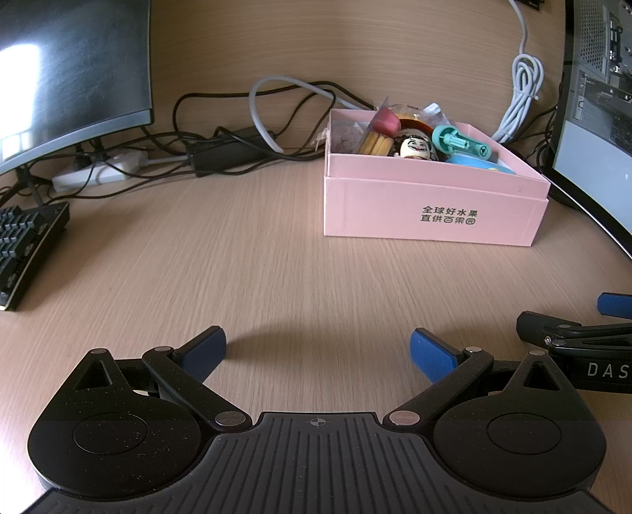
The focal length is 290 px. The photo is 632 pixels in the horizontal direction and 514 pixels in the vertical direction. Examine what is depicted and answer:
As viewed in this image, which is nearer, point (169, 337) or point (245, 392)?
point (245, 392)

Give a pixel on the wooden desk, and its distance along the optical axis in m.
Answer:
(277, 245), 0.227 m

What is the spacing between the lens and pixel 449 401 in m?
0.067

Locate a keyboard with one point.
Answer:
[27,249]

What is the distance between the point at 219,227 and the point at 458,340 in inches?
8.18

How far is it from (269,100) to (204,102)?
0.096m

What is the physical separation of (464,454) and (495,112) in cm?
49.2

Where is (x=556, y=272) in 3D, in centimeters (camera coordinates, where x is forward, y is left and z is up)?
(20.4, -21.7, -0.9)

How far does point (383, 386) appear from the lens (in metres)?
0.138

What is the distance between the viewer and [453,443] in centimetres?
5.0

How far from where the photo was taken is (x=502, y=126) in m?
0.360

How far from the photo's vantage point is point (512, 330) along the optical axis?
16.1 centimetres

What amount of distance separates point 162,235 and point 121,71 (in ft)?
0.612

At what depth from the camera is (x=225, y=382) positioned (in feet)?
0.455

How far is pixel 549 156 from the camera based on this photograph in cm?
32.4

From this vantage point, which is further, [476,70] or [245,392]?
[476,70]

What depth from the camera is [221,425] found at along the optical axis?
0.193 ft

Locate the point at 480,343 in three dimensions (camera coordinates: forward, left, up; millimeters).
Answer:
(155, -99, -49)

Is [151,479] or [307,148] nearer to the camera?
[151,479]
